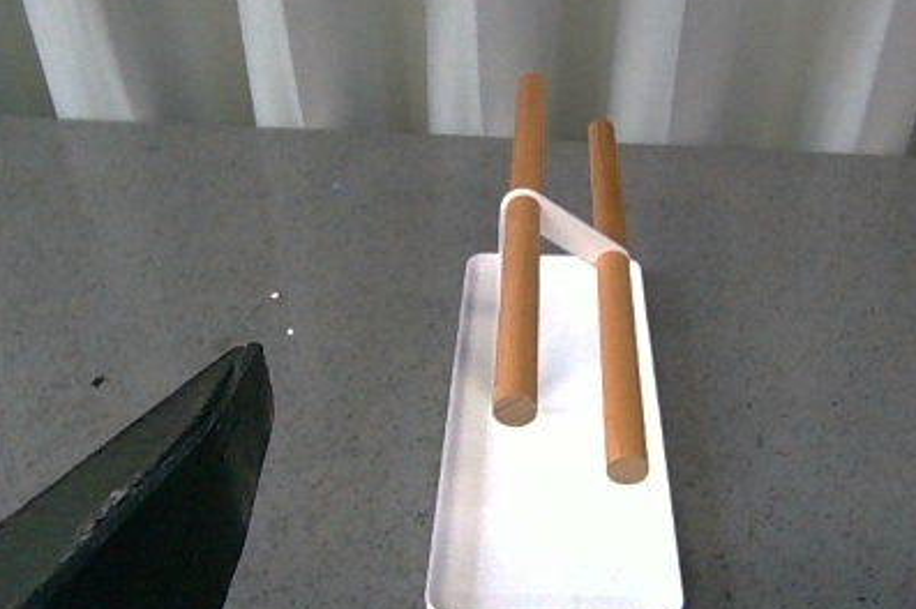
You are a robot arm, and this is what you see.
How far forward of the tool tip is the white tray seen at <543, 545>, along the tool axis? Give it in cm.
Around 19.4 centimeters to go.
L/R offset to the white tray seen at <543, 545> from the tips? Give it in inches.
Around 0.5 inches left.
